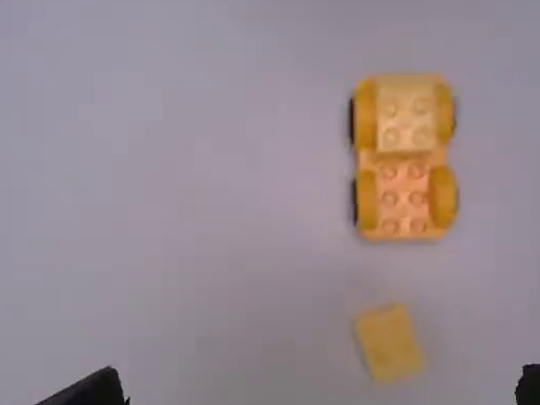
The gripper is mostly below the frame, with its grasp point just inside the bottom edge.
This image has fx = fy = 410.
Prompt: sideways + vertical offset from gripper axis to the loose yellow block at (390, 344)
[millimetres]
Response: right by 41; down by 89

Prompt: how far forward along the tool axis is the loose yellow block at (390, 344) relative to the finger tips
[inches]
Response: 5

